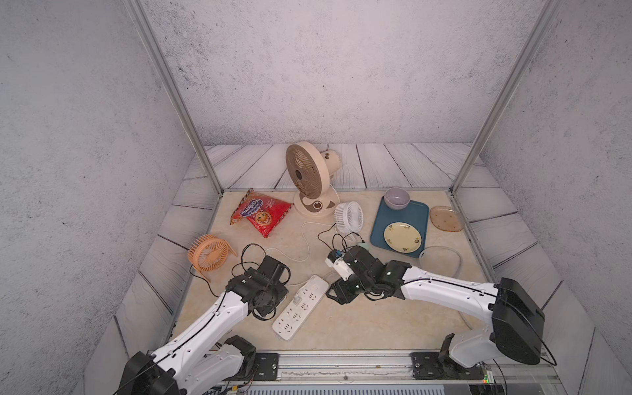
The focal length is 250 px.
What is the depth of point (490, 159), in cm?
101.7
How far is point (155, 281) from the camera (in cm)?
79.9
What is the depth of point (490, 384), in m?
0.71
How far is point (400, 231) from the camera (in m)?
1.05
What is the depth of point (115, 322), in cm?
64.6
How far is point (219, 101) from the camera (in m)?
0.94
